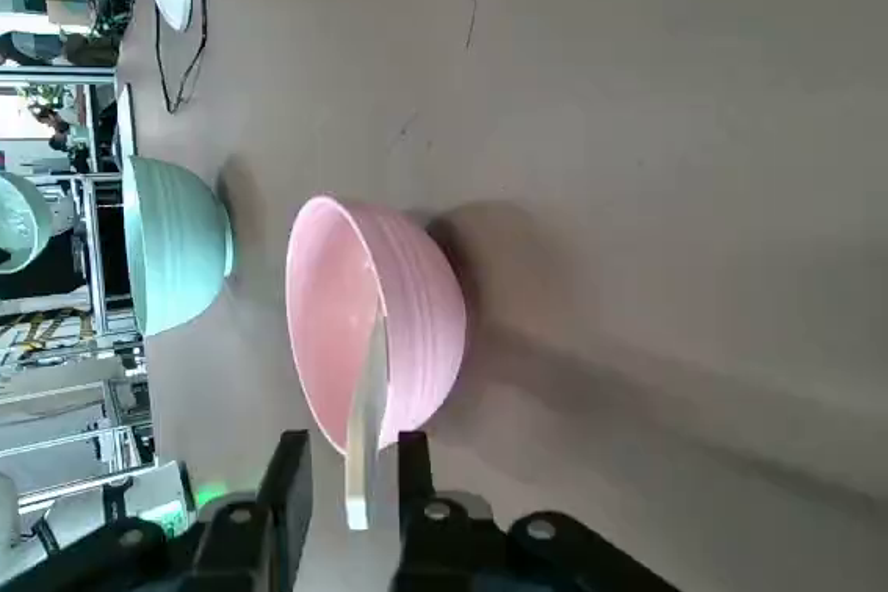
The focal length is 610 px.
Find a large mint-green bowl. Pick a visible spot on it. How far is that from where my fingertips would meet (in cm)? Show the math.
Where the fingertips would meet: at (355, 456), depth ≈ 15.6 cm
Large mint-green bowl: at (179, 237), depth ≈ 59.5 cm
Forward = object depth - fingertip depth = 59.5 - 15.6 = 43.9 cm
Right of the fingertips ≈ -19.7 cm
Down from the fingertips ≈ -6.1 cm
Straight-line distance = sqrt(forward^2 + right^2 + down^2) = sqrt(43.9^2 + (-19.7)^2 + (-6.1)^2) = 48.5 cm
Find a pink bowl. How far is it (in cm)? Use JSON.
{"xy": [346, 260], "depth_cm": 32.3}
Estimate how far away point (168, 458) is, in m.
1.470
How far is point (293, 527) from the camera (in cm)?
12.9
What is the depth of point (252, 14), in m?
0.532
